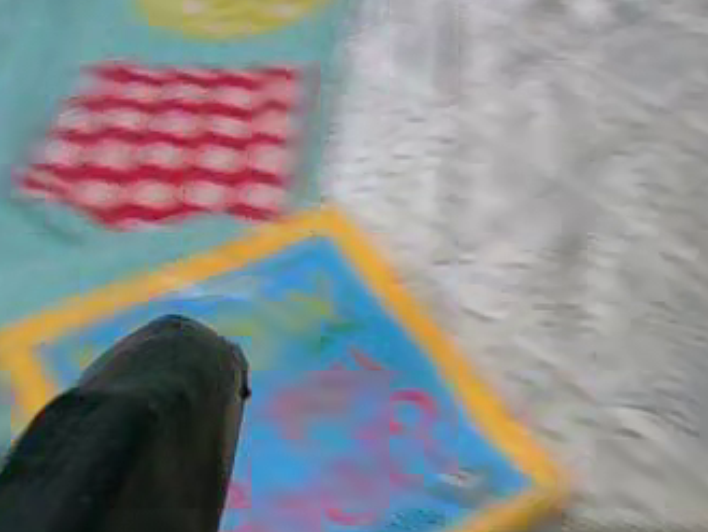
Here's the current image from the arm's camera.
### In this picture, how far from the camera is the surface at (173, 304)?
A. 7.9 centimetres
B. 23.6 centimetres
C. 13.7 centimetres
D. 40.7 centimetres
D.

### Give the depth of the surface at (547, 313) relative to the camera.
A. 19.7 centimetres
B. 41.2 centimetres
B.

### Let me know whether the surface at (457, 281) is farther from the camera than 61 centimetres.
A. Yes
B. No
B.

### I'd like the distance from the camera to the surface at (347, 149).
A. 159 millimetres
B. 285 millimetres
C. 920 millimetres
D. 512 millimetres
D.

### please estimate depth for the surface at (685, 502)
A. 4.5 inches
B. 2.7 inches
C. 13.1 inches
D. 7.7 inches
C.

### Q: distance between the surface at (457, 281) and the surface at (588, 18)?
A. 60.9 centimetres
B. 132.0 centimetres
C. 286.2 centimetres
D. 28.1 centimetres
D.

